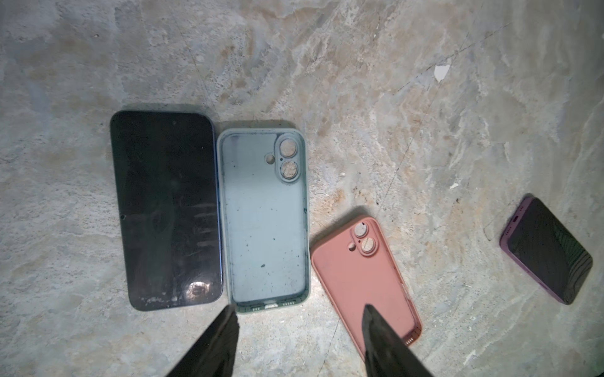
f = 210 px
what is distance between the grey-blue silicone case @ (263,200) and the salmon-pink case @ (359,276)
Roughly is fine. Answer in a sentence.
The distance separating the grey-blue silicone case @ (263,200) and the salmon-pink case @ (359,276) is roughly 0.12 m.
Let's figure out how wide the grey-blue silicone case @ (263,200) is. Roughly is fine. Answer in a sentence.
From the image, the width of the grey-blue silicone case @ (263,200) is estimated at 0.08 m.
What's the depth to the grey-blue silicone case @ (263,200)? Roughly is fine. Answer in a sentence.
Looking through the camera, the grey-blue silicone case @ (263,200) is about 0.19 m away.
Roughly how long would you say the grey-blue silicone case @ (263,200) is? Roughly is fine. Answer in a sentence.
Lengthwise, the grey-blue silicone case @ (263,200) comes in at around 0.15 m.
